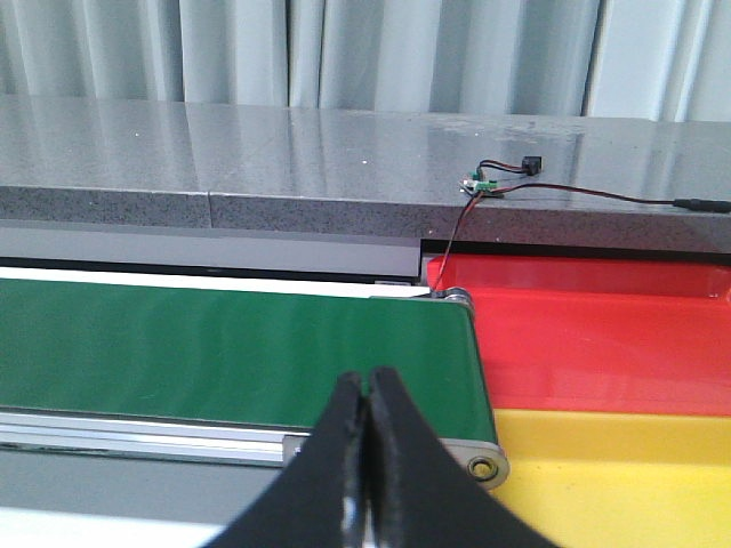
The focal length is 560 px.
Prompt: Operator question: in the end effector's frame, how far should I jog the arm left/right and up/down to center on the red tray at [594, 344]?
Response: Right: 20.1 cm and down: 17.4 cm.

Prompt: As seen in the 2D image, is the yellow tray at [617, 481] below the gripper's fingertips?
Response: Yes.

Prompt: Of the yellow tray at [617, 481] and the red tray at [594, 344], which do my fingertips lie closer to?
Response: The yellow tray.

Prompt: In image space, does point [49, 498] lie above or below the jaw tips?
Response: Below.

